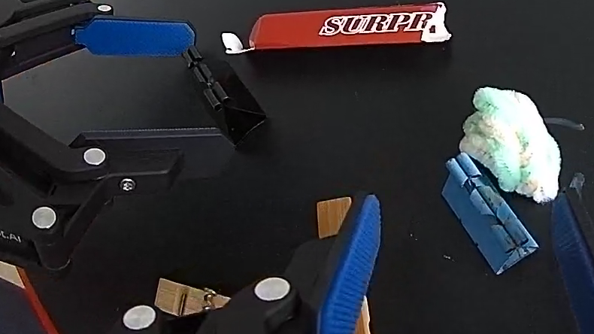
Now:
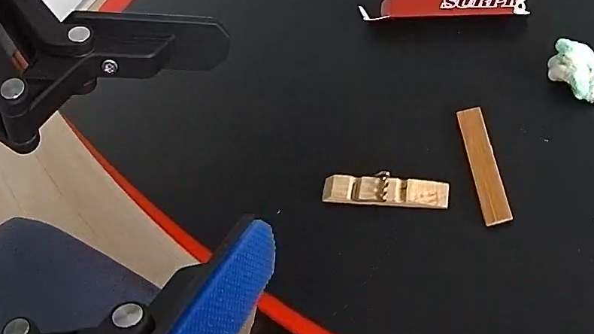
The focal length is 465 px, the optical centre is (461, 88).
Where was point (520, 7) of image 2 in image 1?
[433, 31]
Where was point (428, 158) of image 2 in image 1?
[276, 270]
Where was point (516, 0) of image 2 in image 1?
[428, 20]
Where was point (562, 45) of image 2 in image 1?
[482, 100]
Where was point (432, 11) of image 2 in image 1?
[308, 40]
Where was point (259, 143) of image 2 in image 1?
[109, 215]
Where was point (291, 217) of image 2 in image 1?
hidden
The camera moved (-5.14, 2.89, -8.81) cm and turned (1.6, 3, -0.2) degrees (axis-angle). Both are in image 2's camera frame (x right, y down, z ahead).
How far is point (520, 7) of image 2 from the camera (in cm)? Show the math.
In image 1: (433, 31)
Lens distortion: small
Corrected for the turn = (433, 31) rotated by (-1.6, -3, 0.2) degrees = (409, 44)
Parallax in x = 409 - 520 = -111 px
Pixels from centre = 409 - 461 = -52 px
Depth = (focal length * move right - pixels from centre * move ahead) / parallax = (465 * (-5.14) - (-52) * (-8.81)) / (-111) = (-2390.1 - 458.12) / (-111) = -2848.22 / (-111) = 25.7 cm
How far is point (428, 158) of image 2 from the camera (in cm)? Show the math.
In image 1: (276, 270)
Lens distortion: too large to triangulate
Depth ≈ 21.8 cm
